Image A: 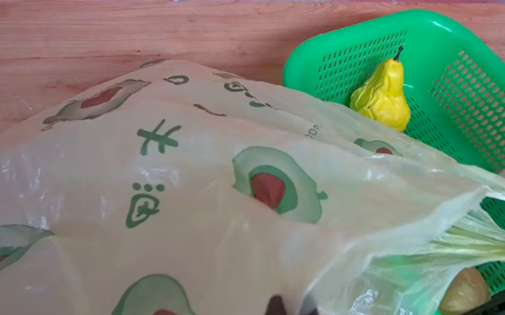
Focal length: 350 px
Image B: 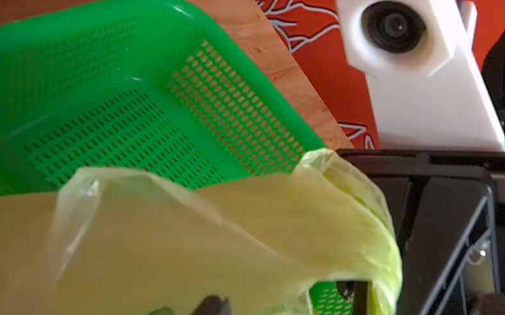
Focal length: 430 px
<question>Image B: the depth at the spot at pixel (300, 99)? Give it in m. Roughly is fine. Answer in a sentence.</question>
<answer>The camera is separated from the spot at pixel (300, 99) by 0.72 m.</answer>
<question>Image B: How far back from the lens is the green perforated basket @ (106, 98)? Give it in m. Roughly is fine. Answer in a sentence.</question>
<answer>The depth of the green perforated basket @ (106, 98) is 0.47 m.</answer>
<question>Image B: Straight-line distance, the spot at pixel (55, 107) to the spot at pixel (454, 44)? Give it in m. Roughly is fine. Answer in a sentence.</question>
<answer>distance from the spot at pixel (55, 107) to the spot at pixel (454, 44) is roughly 0.38 m</answer>
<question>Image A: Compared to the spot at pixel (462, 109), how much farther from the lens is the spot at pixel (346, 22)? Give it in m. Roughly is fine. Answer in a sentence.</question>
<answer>Measured from the camera, the spot at pixel (346, 22) sits behind the spot at pixel (462, 109) by 0.09 m.</answer>
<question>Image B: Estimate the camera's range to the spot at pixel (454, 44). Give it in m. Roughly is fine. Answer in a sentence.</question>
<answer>The distance between the lens and the spot at pixel (454, 44) is 0.12 m.</answer>
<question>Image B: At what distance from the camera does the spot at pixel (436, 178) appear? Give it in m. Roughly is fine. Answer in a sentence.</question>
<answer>The camera sees the spot at pixel (436, 178) at a depth of 0.14 m.</answer>
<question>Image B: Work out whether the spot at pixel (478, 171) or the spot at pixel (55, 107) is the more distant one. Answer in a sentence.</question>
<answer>Between the spot at pixel (478, 171) and the spot at pixel (55, 107), the greater distance from the camera belongs to the spot at pixel (55, 107).</answer>
